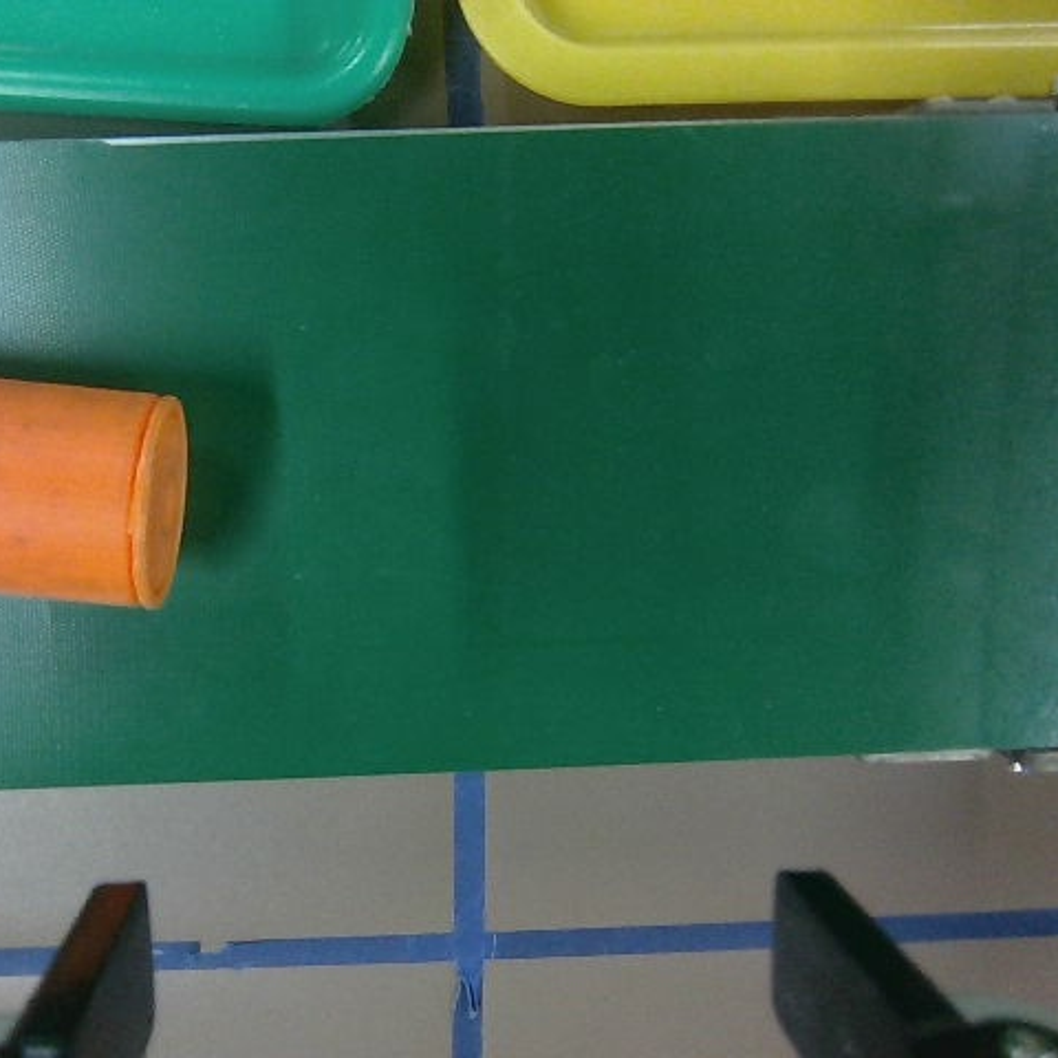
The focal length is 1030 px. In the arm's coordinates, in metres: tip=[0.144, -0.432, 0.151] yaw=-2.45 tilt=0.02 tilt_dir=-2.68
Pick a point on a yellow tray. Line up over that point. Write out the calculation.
Yellow tray: pixel (591, 54)
Going straight down, the gripper lands at: (422, 725)
Gap right in the image ≈ 0.048 m
Gap up in the image ≈ 0.164 m
Image right, in the arm's axes = (cos(yaw), sin(yaw)) = (cos(-2.45), sin(-2.45)) = (-0.770, -0.638)
Image up, in the arm's axes = (-sin(yaw), cos(yaw)) = (0.638, -0.770)
Move = gap right × image right + gap up × image up = 0.048 × (-0.770, -0.638) + 0.164 × (0.638, -0.770) = (0.068, -0.157) m
Target = tip + move = (0.144, -0.432) + (0.068, -0.157) = (0.212, -0.589) m
Distance to move = √(0.068² + (-0.157)²) = 0.171 m
Lined up already (within 0.02 m)? 0.171 ≥ 0.02, so no
